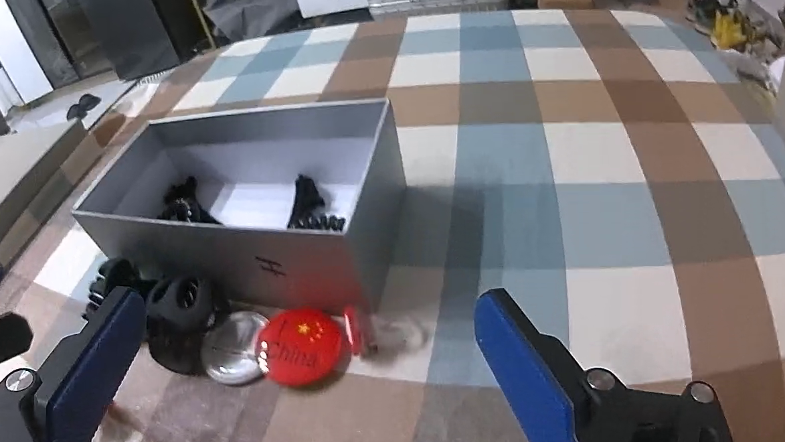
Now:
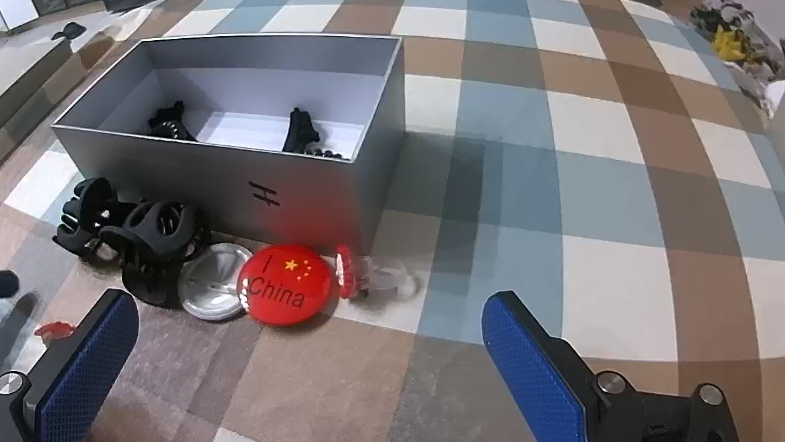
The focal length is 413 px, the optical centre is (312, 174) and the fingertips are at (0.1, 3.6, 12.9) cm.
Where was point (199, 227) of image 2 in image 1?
[216, 299]
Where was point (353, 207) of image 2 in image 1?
[354, 271]
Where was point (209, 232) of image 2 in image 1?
[227, 302]
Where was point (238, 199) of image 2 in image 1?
[249, 272]
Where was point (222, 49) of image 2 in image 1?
[225, 127]
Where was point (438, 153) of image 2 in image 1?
[439, 203]
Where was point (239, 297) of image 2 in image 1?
[258, 361]
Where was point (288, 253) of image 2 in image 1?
[301, 317]
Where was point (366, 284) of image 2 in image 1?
[374, 341]
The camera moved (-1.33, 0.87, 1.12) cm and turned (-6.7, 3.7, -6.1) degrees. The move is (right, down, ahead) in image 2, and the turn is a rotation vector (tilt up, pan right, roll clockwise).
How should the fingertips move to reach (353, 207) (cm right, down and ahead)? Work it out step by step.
Same point in image 1: (354, 271)
Lens distortion: small
Without the rotation = (354, 271) rotated by (6.7, -3.7, 6.1) degrees = (319, 223)
Parallax in x = 319 − 353 = -34 px
Pixels from centre = 319 − 312 = 7 px
Depth = (focal length × move right − pixels from centre × move ahead) ÷ parallax = (413 × (-1.33) − 7 × 1.12) ÷ (-34) = (-549.29 − 7.84) ÷ (-34) = -557.13 ÷ (-34) = 16.4 cm
Right of the camera = (x − centre x) × depth ÷ focal length = (353 − 312) × 16.4 ÷ 413 = 1.6 cm
Down from the camera = (y − centre y) × depth ÷ focal length = (207 − 174) × 16.4 ÷ 413 = 1.3 cm
Offset = (right, down, depth) − fingertips = (1.6, 1.3, 16.4) − (0.1, 3.6, 12.9) = (1.5, -2.3, 3.5) cm
If I closed now, would that point be between the fingertips? no
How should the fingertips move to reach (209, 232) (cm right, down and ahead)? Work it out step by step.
Same point in image 1: (227, 302)
Lens distortion: too large to triangulate
Estimated depth ≈ 20.5 cm
Right of the camera ≈ -5.3 cm
Down from the camera ≈ 3.0 cm
Offset = (right, down, depth) − fingertips = (-5.3, 3.0, 20.5) − (0.1, 3.6, 12.9) = (-5.4, -0.6, 7.6) cm
If I closed now, would that point be between the fingertips? no
